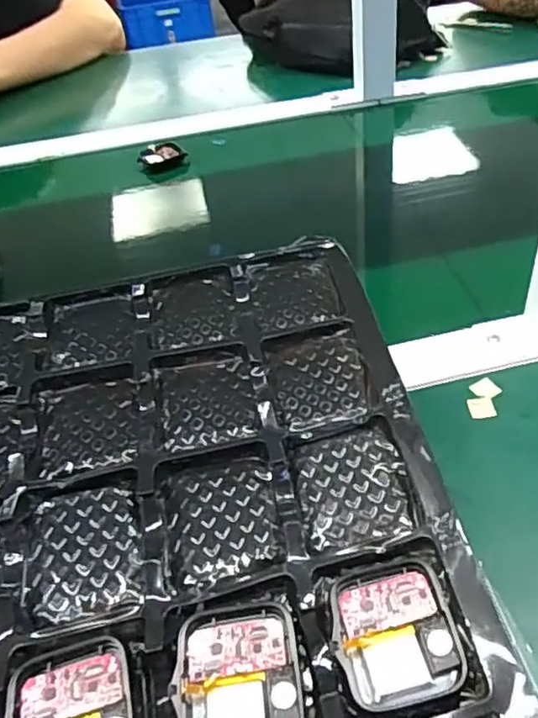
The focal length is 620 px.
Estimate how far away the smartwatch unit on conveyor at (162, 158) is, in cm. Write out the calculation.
Endpoints: (139, 163), (186, 152)
Physical span: about 5.3 cm
Apparent span = sqrt((186 - 139)^2 + (163 - 152)^2) = 48 px
Distance from the camera = focal length * physical span / apparent span = 620 * 5.3 / 48 = 68.5 cm
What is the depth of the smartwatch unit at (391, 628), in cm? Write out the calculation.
Endpoints: (381, 570), (419, 703)
Physical span: about 4.5 cm
Apparent span = sqrt((419 - 381)^2 + (703 - 570)^2) = 138 px
Distance from the camera = focal length * physical span / apparent span = 620 * 4.5 / 138 = 20.2 cm
